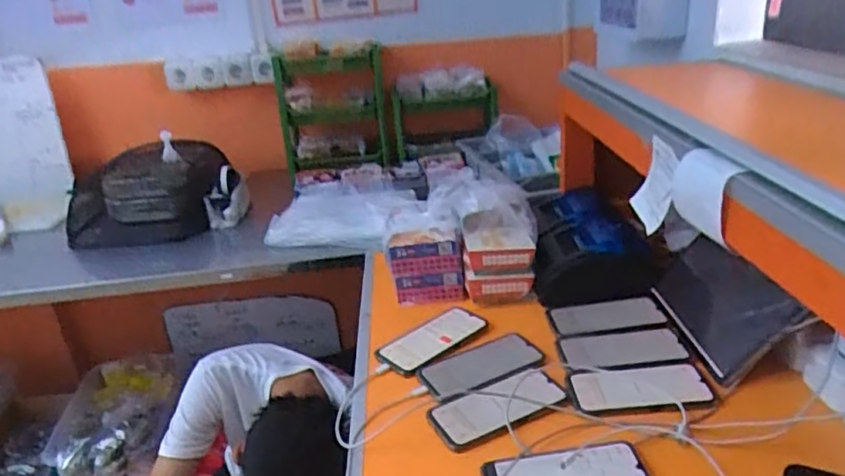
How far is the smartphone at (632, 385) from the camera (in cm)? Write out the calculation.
Opposite edges: (571, 395), (707, 384)
True size across the view ≈ 17.1 cm
Size in pixels = √((707 - 571)² + (395 - 384)²) = 136 px
Focal length ≈ 610 px
Depth = focal length × true size / size in pixels = 610 × 17.1 / 136 = 76.7 cm
